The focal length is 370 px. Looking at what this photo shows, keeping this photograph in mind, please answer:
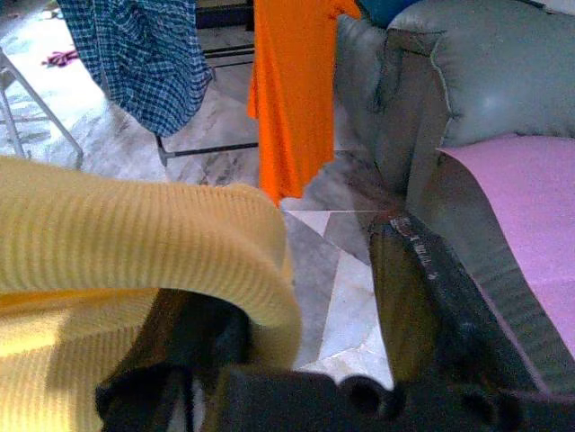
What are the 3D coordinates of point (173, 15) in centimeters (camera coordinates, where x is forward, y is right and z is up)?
(56.4, -17.5, 30.5)

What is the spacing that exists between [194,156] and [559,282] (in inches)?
40.02

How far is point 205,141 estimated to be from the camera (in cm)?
122.1

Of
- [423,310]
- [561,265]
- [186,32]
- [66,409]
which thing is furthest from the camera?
[186,32]

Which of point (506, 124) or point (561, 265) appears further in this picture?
point (506, 124)

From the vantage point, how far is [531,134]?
583 millimetres

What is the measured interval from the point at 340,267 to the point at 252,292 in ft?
2.806

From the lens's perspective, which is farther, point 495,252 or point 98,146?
point 98,146

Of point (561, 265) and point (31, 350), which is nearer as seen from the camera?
point (31, 350)

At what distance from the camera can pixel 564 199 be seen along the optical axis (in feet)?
1.563

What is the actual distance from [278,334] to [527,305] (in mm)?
511

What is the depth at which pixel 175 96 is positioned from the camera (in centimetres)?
71.1

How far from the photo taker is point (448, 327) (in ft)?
0.198

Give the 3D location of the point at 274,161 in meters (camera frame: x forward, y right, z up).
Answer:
(0.708, -0.024, 0.099)

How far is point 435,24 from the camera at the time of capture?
670mm

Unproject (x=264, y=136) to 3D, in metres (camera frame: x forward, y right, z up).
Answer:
(0.663, -0.040, 0.139)

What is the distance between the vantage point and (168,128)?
0.752 m

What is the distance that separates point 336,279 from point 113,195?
84.8 centimetres

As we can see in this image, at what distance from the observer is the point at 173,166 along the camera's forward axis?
1.167 meters

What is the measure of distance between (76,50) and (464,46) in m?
0.724

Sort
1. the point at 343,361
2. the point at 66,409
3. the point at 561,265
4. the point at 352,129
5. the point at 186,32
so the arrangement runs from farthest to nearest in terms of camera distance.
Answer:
the point at 352,129 → the point at 343,361 → the point at 186,32 → the point at 561,265 → the point at 66,409

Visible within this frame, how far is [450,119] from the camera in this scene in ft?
2.048

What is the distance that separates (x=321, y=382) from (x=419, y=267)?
28 millimetres
